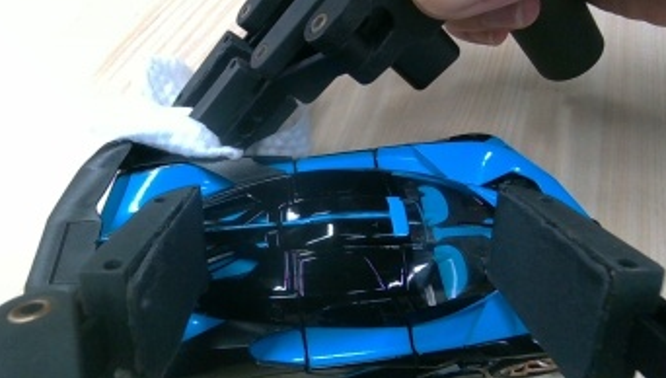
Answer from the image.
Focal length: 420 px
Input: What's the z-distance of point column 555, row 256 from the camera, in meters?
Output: Approximately 0.071 m.
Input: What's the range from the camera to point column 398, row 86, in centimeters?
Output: It's about 18.4 cm away.
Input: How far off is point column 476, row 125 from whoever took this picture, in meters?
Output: That's 0.171 m.
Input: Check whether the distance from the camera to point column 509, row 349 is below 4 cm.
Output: Nope.
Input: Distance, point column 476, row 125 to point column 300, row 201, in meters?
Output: ~0.092 m
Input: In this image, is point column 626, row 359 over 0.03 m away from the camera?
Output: Yep.
